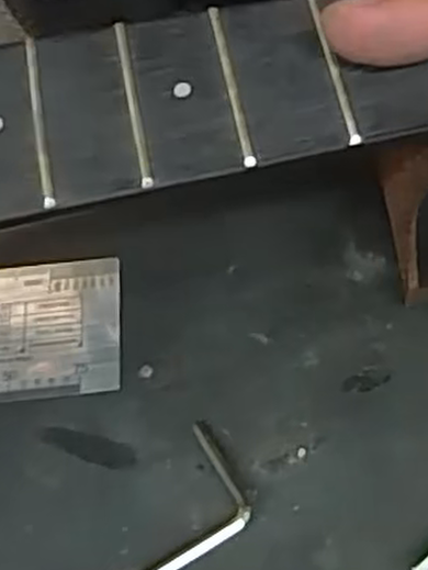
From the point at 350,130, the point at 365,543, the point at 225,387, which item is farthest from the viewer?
the point at 225,387

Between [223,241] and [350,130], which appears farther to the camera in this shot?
[223,241]

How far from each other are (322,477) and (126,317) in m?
0.091

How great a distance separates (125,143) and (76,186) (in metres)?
0.015

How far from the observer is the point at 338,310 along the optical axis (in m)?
0.284

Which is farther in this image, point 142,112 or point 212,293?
point 212,293

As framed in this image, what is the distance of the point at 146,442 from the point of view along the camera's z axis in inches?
10.72

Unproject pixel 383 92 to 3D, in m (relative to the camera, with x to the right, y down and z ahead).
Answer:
(0.041, -0.046, 0.193)

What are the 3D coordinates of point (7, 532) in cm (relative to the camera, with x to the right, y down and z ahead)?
(-6.7, 8.1, 26.6)

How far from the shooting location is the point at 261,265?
0.976 ft

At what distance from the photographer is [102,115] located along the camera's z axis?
0.198 metres

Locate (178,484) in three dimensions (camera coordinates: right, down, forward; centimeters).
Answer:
(-1.2, 6.6, 26.5)

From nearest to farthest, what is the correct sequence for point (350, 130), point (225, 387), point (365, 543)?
point (350, 130), point (365, 543), point (225, 387)

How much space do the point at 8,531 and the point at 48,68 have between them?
0.148 metres

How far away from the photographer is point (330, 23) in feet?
0.605

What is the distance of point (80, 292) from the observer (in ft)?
0.986

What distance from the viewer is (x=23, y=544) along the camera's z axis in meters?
0.264

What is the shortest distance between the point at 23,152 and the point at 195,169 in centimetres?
4.1

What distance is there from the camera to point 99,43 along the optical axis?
208mm

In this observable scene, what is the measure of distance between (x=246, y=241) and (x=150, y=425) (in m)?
0.078

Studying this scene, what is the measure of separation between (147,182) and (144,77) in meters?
0.031

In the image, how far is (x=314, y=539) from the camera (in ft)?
0.818

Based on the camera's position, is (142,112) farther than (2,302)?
No
